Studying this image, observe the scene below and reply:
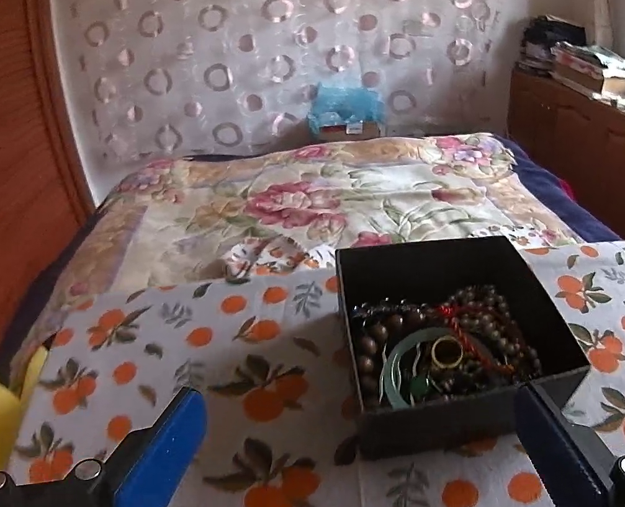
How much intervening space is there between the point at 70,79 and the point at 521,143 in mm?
2572

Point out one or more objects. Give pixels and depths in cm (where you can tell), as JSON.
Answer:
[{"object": "orange-print cloth", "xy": [269, 486], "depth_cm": 18.5}, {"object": "black open box", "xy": [436, 433], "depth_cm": 17.5}, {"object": "gold ring", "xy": [447, 351]}, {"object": "green bangle", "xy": [393, 365]}, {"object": "floral quilt", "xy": [337, 207], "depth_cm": 102.3}]

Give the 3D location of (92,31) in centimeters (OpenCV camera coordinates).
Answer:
(-120.1, -118.0, 152.2)

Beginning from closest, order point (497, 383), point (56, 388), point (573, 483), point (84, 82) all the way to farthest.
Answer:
1. point (573, 483)
2. point (497, 383)
3. point (56, 388)
4. point (84, 82)

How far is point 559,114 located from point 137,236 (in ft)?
6.16

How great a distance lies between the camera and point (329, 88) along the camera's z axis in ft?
6.24

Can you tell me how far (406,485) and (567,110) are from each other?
190.9 cm

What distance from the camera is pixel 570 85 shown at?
1405 millimetres

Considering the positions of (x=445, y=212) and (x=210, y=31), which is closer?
(x=445, y=212)

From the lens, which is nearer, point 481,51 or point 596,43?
point 596,43

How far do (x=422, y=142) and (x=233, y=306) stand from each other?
47.47 inches

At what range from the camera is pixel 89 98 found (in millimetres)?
1730

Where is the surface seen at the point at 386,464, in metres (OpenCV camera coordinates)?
(0.039, 0.119, 0.188)

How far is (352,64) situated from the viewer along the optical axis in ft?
6.03

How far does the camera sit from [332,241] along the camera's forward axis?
879mm

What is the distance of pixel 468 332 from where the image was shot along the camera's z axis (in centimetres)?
24.0

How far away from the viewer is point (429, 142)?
1324 millimetres

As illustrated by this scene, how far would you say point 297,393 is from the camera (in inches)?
9.28
